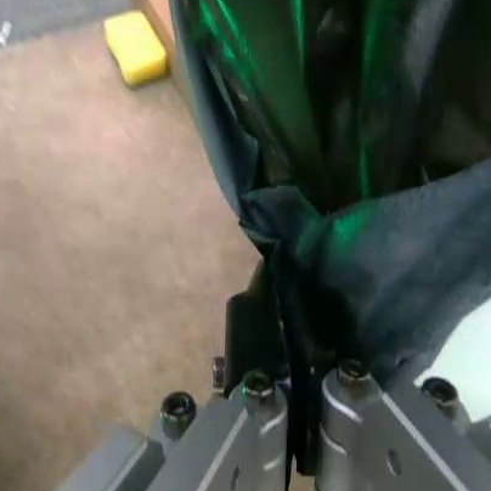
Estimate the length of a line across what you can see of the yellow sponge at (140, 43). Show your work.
Physical size ≈ 6.7 cm
Opposite edges: (115, 56), (157, 36)
Apparent size = √((157 − 115)² + (56 − 36)²) = 47 px
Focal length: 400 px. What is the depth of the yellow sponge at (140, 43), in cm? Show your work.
Distance = focal length × physical size ÷ apparent size = 400 × 6.7 ÷ 47 = 57.0 cm
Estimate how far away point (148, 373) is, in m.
0.394
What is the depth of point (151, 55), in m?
0.593
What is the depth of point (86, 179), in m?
0.509
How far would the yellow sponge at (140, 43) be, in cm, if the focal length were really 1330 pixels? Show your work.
Distance = focal length × physical size ÷ apparent size = 1330 × 6.7 ÷ 47 = 189.6 cm
